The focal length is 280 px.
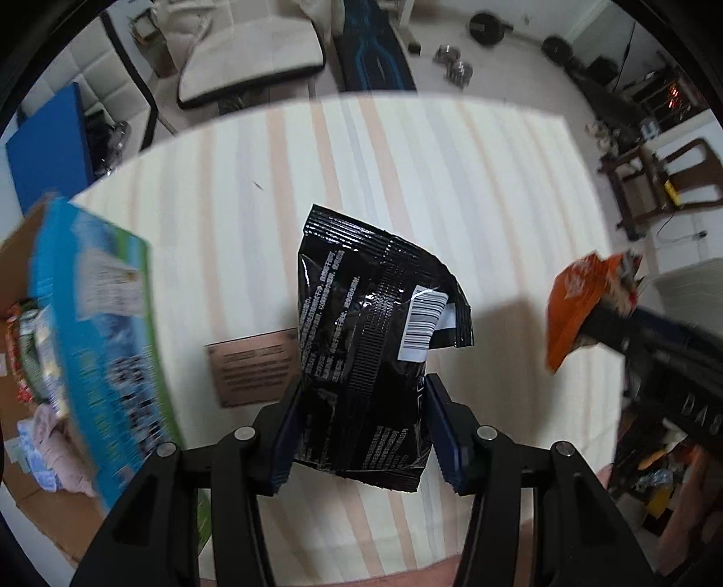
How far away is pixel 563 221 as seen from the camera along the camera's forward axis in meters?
0.215

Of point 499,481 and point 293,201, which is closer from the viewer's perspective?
point 499,481

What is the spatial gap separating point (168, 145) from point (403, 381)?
0.943 ft

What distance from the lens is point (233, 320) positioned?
7.25 inches

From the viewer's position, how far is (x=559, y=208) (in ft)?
0.706

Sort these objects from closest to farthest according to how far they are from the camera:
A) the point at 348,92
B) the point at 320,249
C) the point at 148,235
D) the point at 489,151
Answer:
the point at 320,249
the point at 148,235
the point at 489,151
the point at 348,92

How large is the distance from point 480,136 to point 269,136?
0.633 ft

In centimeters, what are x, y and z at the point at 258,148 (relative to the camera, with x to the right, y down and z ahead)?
(-9.0, -12.9, 19.2)

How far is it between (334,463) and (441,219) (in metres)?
0.181

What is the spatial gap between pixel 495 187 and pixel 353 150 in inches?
5.00

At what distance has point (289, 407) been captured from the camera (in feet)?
0.261

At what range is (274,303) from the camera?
0.615 ft

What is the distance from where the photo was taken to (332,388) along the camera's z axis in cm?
8.9

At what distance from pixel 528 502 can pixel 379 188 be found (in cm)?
34.0

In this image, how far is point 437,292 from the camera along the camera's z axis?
0.096 metres

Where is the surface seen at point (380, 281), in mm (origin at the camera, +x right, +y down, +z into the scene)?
(5, -7, 92)

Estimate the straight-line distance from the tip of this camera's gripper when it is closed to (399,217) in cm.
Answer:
12.2

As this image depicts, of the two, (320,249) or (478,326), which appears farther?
(478,326)

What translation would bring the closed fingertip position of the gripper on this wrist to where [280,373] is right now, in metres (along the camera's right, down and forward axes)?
(-0.061, 0.016, 0.055)

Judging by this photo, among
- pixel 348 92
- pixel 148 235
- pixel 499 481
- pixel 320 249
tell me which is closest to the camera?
pixel 499 481

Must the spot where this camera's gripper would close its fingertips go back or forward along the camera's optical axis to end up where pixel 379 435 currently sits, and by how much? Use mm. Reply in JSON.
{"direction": "back", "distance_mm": 35}

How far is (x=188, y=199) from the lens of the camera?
0.185m

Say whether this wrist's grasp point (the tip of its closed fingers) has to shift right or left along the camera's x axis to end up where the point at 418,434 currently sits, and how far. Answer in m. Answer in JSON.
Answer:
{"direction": "right", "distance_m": 0.021}

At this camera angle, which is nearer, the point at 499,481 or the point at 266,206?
the point at 499,481

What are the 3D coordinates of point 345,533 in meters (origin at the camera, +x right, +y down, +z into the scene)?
(-0.018, 0.203, 0.177)

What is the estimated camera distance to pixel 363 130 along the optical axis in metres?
0.201
